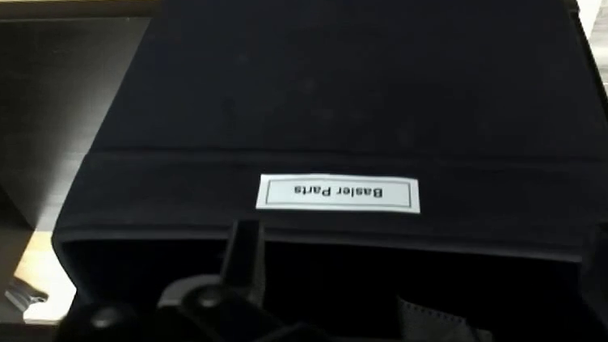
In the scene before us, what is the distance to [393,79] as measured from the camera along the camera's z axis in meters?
0.397

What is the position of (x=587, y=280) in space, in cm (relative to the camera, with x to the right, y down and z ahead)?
(7.6, 2.9, 15.6)

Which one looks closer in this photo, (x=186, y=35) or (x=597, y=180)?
(x=597, y=180)

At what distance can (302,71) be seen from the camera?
406mm

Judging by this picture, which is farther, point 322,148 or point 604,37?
point 604,37

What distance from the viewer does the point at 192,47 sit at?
43.3 centimetres

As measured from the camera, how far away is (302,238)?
0.310 metres

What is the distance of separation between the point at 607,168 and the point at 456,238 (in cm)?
10.8

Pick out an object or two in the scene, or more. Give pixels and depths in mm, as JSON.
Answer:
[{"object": "white label", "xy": [337, 193], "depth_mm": 327}]

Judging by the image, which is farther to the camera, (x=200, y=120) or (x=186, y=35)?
(x=186, y=35)

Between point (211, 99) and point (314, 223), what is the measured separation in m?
0.126

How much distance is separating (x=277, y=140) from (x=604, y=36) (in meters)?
1.592

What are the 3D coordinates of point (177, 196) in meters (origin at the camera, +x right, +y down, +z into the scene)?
(-0.071, 0.014, 0.334)

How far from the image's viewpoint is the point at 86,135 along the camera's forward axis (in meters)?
0.761

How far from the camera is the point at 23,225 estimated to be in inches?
35.55

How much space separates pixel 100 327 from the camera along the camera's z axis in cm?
10.4

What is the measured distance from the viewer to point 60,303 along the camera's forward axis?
39.40 inches

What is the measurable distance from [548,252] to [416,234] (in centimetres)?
6.7
